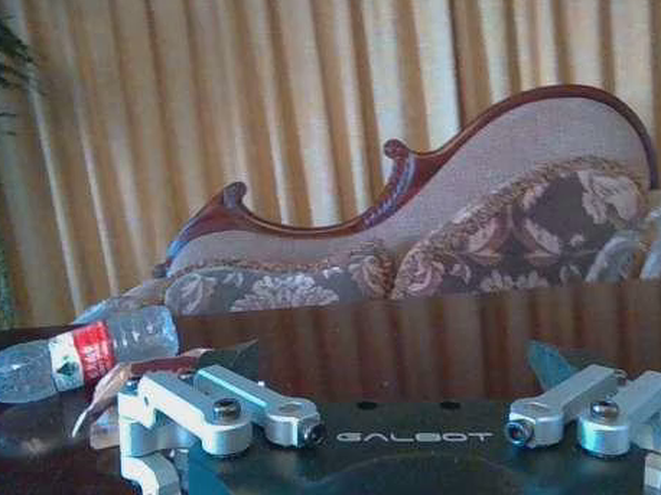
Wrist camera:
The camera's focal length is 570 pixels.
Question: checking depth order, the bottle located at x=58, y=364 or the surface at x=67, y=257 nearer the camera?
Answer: The bottle located at x=58, y=364.

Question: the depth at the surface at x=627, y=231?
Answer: 1.40m.

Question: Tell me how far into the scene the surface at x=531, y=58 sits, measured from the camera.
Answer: 2.22m.

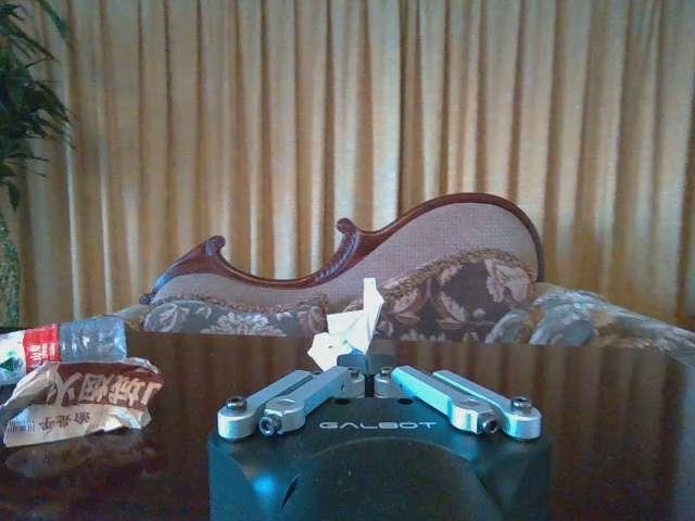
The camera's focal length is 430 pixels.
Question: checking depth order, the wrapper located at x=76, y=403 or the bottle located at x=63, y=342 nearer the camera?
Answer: The wrapper.

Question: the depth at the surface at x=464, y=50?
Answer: 2.21m.

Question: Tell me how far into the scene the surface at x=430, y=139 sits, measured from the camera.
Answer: 2.25m.

